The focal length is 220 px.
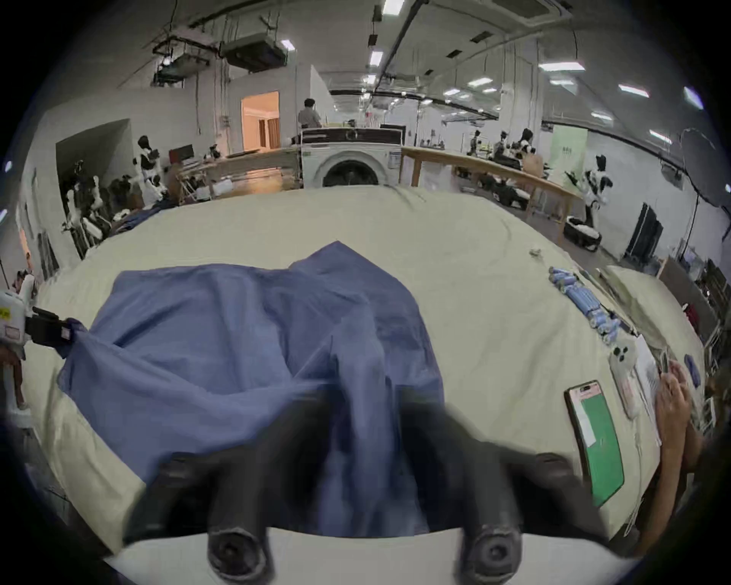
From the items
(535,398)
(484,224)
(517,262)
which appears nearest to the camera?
(535,398)

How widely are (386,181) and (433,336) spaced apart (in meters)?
1.233

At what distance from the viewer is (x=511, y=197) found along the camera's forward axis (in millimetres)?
3040

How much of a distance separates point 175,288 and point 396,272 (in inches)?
14.19

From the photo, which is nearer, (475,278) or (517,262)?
(475,278)

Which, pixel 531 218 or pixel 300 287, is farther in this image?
pixel 531 218

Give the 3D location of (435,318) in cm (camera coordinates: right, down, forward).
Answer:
(8.8, 3.3, 26.1)

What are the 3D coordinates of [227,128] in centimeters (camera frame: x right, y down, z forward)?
(-376.7, -448.3, 395.2)

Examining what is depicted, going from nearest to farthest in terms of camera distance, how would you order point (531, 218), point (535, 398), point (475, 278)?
point (535, 398) → point (475, 278) → point (531, 218)

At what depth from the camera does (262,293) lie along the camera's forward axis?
247mm

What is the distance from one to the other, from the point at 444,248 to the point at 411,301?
0.214 metres

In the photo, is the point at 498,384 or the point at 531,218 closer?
the point at 498,384

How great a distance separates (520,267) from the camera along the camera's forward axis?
1.234 ft

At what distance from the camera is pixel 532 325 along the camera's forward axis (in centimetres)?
25.2

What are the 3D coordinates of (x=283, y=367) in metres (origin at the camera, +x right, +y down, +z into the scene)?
(-0.075, 0.069, 0.183)

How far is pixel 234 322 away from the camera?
0.213 meters

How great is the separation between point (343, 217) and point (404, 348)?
1.345ft

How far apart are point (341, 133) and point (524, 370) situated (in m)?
1.322

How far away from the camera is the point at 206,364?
0.184 meters

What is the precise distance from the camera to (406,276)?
1.084 ft

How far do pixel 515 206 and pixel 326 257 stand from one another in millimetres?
4280

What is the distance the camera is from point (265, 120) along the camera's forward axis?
4.448m

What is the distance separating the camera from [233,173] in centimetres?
119.8
